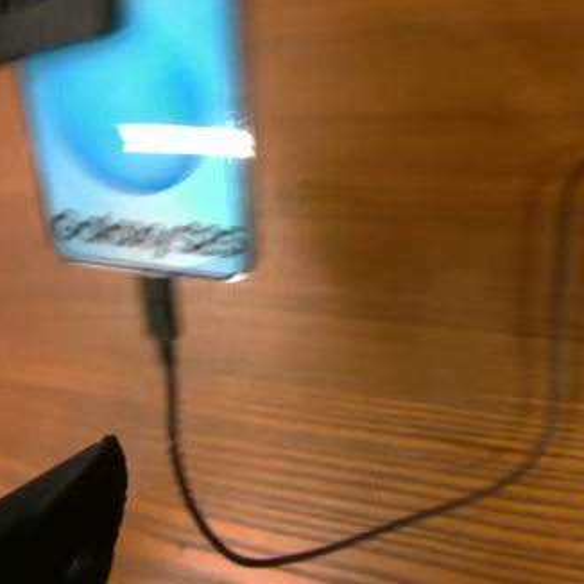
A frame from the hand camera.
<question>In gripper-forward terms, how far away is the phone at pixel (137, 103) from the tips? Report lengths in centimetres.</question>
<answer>Estimated 8.8 cm.</answer>
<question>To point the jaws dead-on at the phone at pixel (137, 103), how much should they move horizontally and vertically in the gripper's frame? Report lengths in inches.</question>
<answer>Move the gripper 2.4 in to the left and 1.8 in up.</answer>
